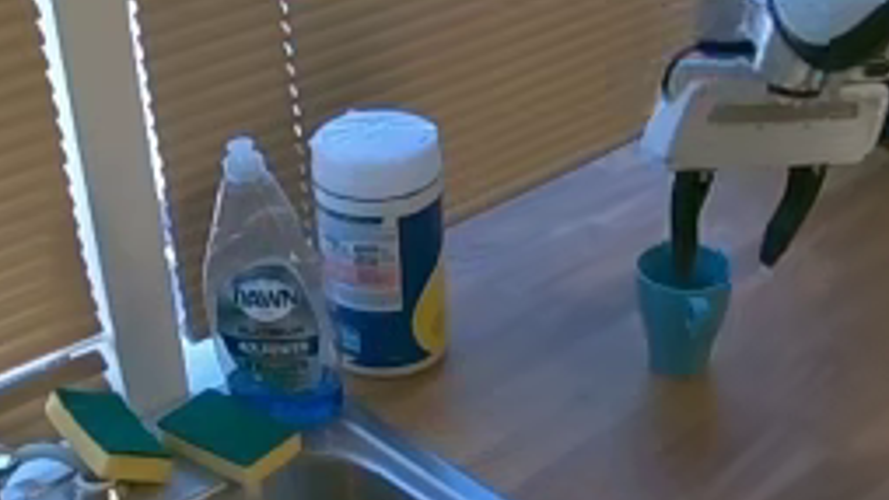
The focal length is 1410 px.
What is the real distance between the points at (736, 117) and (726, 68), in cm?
3.8
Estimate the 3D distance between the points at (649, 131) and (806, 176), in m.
0.149
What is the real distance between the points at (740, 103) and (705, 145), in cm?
3.9
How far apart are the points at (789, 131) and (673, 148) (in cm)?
10.1
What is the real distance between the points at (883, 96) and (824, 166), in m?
0.071
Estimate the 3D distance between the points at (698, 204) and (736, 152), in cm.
5.1
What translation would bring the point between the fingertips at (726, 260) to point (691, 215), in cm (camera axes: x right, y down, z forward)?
-3.6, -3.4, -5.8
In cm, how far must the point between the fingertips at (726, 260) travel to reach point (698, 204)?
8.0
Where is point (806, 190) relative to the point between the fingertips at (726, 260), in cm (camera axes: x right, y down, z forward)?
6.0, -5.5, -2.1
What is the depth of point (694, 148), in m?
1.033
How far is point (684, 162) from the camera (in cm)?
103.6
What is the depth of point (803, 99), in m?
1.033
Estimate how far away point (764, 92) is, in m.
1.031
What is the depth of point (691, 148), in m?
1.031
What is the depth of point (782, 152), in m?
1.071
